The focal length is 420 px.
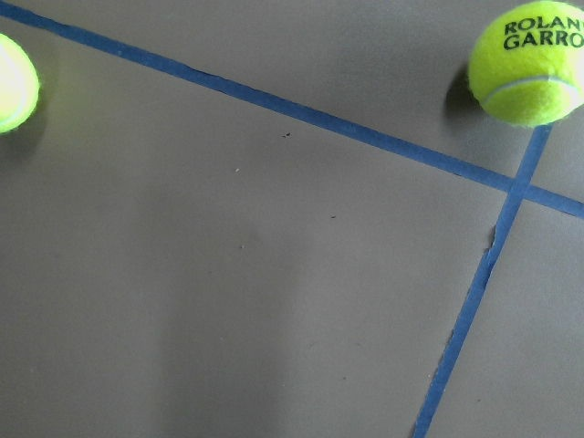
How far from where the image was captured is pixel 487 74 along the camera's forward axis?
0.773 ft

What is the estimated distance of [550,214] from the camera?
0.932ft

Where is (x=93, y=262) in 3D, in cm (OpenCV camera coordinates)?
(-14.5, 3.3, 30.7)

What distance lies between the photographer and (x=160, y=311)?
306mm

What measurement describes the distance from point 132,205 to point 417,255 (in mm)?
204

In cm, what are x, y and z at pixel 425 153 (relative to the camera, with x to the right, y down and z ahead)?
(9.0, -4.3, 28.6)

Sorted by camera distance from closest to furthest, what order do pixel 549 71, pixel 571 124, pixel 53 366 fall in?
1. pixel 549 71
2. pixel 571 124
3. pixel 53 366

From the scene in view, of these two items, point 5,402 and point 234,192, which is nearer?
point 234,192

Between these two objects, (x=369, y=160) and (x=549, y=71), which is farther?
(x=369, y=160)

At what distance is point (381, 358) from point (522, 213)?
5.44 inches

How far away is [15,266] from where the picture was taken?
311mm

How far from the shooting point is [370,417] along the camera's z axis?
0.993ft

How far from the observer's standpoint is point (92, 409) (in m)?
0.32

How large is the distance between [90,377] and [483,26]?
371mm

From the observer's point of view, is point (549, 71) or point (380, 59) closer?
point (549, 71)

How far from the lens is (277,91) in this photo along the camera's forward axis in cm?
28.9

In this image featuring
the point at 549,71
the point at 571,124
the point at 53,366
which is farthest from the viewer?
the point at 53,366

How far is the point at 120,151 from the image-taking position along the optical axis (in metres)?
0.30

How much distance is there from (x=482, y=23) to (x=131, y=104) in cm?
24.4

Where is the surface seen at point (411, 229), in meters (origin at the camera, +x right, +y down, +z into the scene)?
(0.081, 0.008, 0.291)

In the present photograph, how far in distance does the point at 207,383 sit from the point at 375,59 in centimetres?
25.8

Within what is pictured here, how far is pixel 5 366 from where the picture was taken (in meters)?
0.32

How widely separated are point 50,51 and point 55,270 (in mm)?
157
